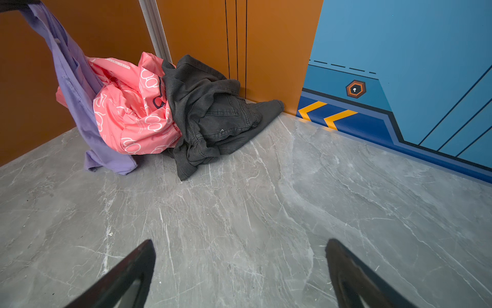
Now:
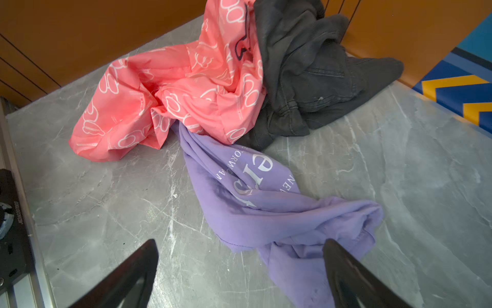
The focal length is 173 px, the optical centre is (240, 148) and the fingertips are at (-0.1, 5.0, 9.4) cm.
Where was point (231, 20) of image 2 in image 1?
[148, 86]
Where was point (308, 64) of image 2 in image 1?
[206, 109]
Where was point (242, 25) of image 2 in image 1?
[157, 88]
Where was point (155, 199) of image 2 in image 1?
[90, 242]
